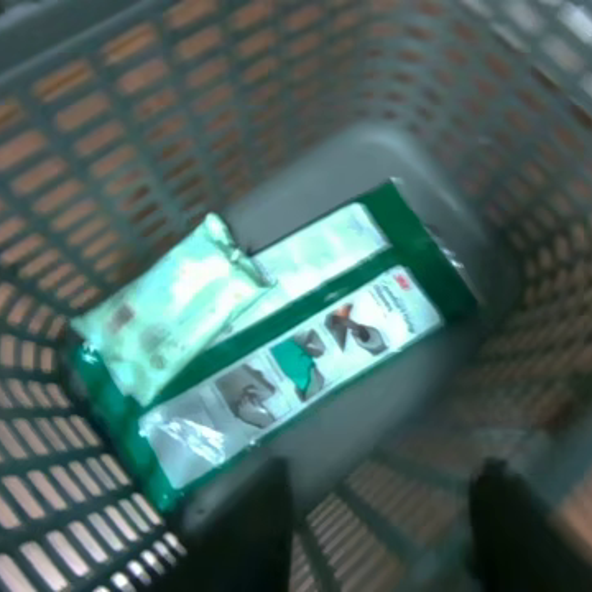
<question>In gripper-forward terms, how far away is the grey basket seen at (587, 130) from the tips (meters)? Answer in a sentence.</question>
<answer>Counting only the direction the gripper points, the grey basket seen at (587, 130) is ahead of the jaw tips by 0.295 meters.</answer>
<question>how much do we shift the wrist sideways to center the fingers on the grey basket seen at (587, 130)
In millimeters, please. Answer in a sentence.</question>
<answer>The arm's lateral step to align the jaws with the grey basket seen at (587, 130) is 140 millimeters right.</answer>
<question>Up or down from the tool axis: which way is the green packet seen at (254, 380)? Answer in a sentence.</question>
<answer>To aim directly at the green packet seen at (254, 380), the end effector must shift, in its own frame, down.</answer>
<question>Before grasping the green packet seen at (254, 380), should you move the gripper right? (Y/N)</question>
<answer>N.</answer>
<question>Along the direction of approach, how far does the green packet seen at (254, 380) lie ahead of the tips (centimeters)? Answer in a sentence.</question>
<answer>The approach depth from the fingertips to the green packet seen at (254, 380) is about 26.9 centimeters.</answer>
